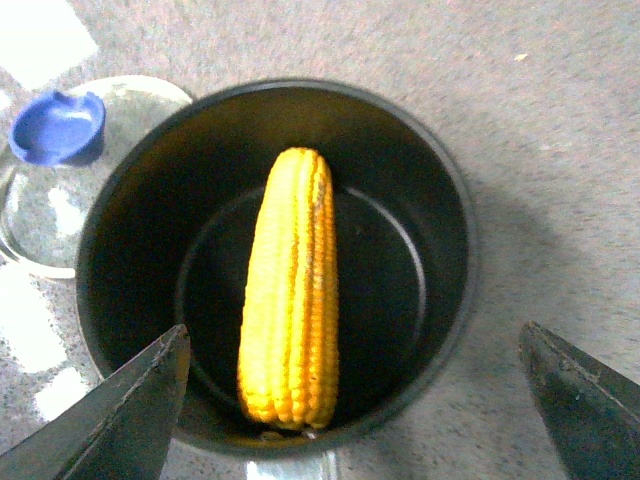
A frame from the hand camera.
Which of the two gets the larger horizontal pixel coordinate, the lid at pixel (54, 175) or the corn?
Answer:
The corn
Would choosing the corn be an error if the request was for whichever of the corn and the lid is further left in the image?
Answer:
Yes
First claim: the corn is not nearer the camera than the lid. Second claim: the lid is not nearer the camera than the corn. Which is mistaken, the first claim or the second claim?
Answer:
The first claim
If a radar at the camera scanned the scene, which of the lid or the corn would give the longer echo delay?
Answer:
The lid
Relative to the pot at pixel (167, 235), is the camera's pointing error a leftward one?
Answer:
No
